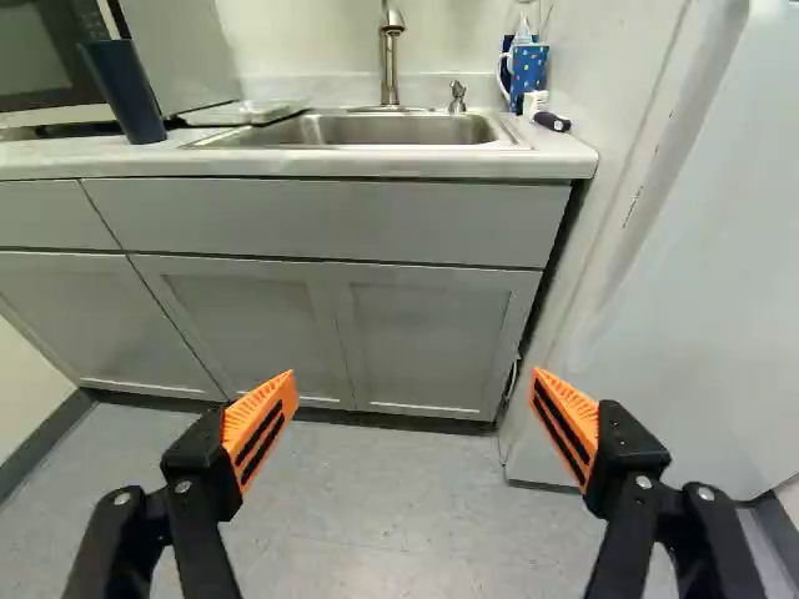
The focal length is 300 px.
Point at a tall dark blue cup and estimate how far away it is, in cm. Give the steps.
Pixel: (126, 91)
Endpoints: (106, 99), (146, 79)
Size in pixels = √((146 - 106)² + (99 - 79)²) = 45 px
True size ≈ 7.9 cm
Depth = focal length · true size / size in pixels = 300 · 7.9 / 45 = 52.7 cm
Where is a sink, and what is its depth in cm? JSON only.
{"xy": [373, 129], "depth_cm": 83.8}
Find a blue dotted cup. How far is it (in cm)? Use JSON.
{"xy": [529, 76], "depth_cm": 71.6}
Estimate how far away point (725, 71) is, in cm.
26.1
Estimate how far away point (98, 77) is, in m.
0.487
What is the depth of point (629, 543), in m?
0.084
